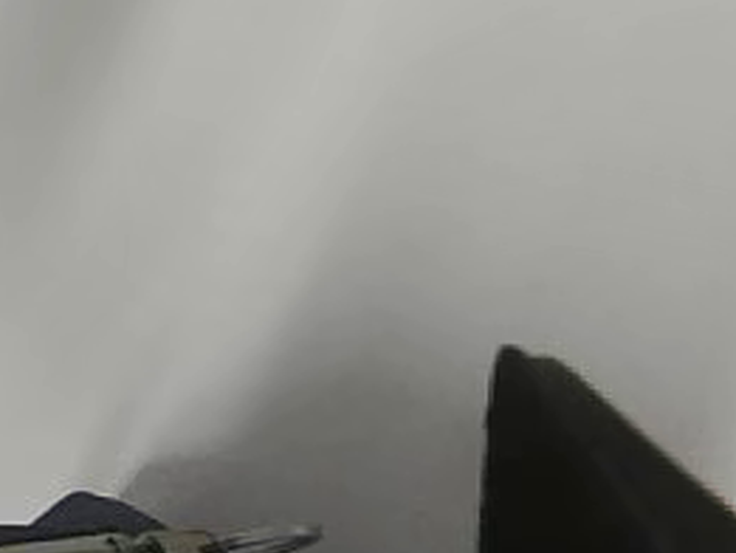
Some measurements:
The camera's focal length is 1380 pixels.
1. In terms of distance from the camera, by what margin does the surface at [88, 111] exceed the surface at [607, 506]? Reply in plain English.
Subtracting the depth of the surface at [607, 506] from that of the surface at [88, 111] gives 335 millimetres.
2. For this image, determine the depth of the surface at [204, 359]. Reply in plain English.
The z-distance from the camera to the surface at [204, 359] is 394 millimetres.
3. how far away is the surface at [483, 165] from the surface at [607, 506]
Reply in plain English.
The 3D distance between the surface at [607, 506] and the surface at [483, 165] comes to 271 millimetres.
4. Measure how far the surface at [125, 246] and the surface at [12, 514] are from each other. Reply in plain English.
The real-world distance between the surface at [125, 246] and the surface at [12, 514] is approximately 88 millimetres.
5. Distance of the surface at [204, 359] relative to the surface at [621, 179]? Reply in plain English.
Going straight from the surface at [621, 179] to the surface at [204, 359] covers 127 millimetres.
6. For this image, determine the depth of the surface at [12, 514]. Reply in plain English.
The distance from the camera to the surface at [12, 514] is 416 millimetres.
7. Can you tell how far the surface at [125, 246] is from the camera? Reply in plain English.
The surface at [125, 246] lies at roughly 415 millimetres from the camera.
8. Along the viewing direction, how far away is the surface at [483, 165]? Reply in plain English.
The camera sees the surface at [483, 165] at a depth of 363 millimetres.
